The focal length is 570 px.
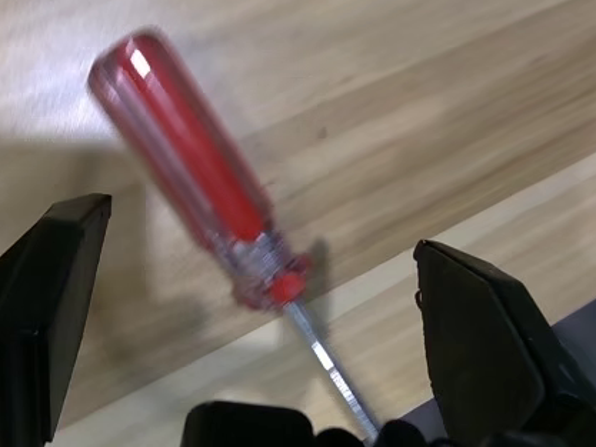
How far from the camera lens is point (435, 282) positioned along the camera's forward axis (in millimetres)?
121

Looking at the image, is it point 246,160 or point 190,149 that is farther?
point 246,160

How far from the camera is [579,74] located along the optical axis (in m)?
0.216

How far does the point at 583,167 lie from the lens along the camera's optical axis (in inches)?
8.66

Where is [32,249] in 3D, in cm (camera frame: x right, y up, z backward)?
(-4.3, -0.4, -8.8)

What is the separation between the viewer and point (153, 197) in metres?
0.162

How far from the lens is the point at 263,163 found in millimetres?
173

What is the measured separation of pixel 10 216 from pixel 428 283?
110 mm

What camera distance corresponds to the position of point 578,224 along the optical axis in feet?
0.726

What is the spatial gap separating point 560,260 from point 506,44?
81 mm

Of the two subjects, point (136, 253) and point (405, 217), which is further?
point (405, 217)

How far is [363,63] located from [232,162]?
61 mm

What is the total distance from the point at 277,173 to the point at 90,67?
63mm

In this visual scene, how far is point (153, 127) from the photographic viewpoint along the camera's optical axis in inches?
5.51

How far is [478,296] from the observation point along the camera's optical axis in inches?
4.17

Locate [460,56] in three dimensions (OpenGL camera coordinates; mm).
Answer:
(55, 57, -196)

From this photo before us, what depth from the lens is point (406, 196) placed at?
19.3 cm

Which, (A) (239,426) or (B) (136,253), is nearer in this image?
(A) (239,426)

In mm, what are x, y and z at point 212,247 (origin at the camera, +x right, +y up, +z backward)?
(-24, -7, -157)

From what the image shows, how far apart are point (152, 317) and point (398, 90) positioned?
0.107 meters

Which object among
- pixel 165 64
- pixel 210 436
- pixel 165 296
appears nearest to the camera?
pixel 210 436

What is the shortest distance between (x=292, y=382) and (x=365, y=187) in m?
0.067

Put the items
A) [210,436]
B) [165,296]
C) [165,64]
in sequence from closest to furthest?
1. [210,436]
2. [165,64]
3. [165,296]
